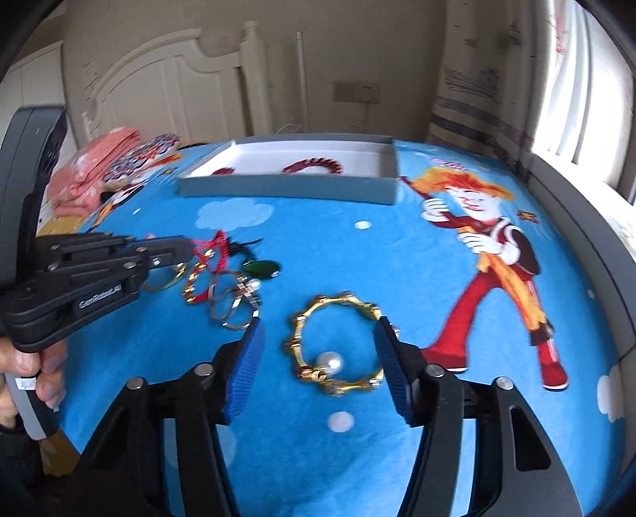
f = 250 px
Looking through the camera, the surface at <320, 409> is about 11.8 centimeters away.
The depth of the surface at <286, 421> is 11.3 centimeters.
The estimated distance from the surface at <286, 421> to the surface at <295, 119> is 103.3 centimeters.
